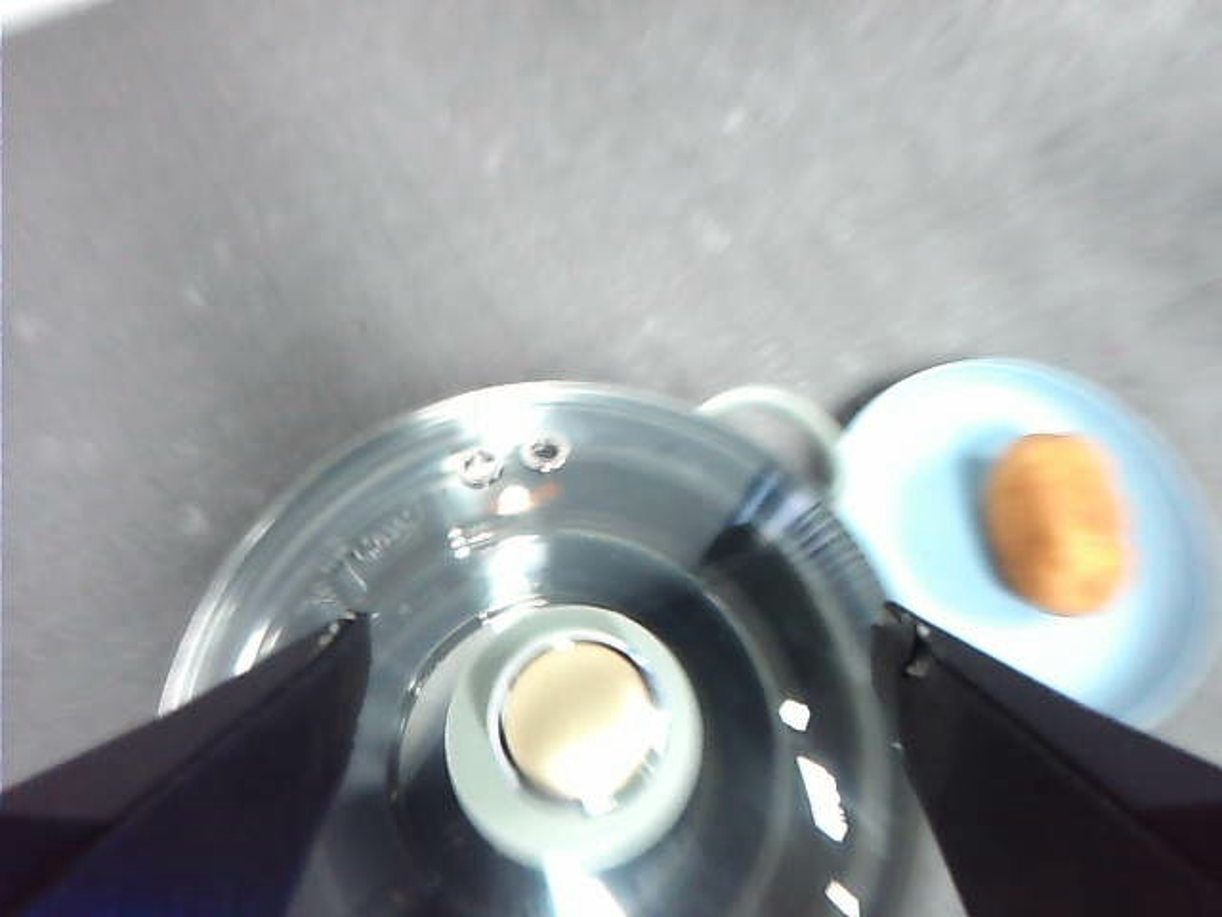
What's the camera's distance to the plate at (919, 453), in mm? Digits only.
471
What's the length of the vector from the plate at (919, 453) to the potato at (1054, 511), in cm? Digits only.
8
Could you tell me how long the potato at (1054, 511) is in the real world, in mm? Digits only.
89
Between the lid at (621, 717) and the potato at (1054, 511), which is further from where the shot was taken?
potato
